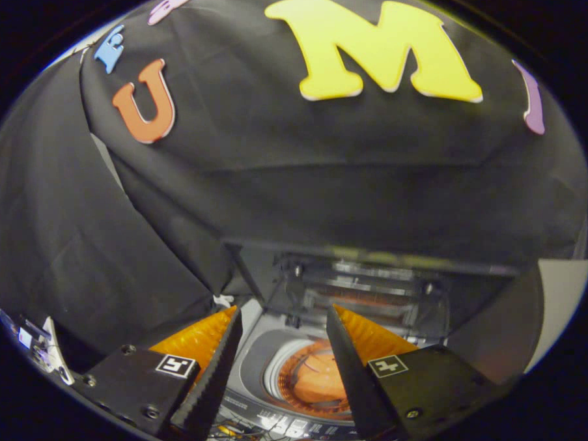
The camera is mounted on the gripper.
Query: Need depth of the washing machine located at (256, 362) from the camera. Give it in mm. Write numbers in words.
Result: Three hundred five millimetres.
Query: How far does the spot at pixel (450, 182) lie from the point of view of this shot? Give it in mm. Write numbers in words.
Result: Three hundred seventy-eight millimetres.
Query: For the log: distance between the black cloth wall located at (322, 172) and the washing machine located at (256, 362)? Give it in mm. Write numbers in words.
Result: Four hundred ninety-one millimetres.
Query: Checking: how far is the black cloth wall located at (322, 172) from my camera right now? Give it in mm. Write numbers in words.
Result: Four hundred eighty millimetres.
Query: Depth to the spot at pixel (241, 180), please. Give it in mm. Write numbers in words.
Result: Five hundred sixty-nine millimetres.
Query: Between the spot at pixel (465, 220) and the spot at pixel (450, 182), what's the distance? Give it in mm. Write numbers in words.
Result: One hundred fifty-three millimetres.
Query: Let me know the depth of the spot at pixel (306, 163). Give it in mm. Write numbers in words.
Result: Four hundred seventy-one millimetres.
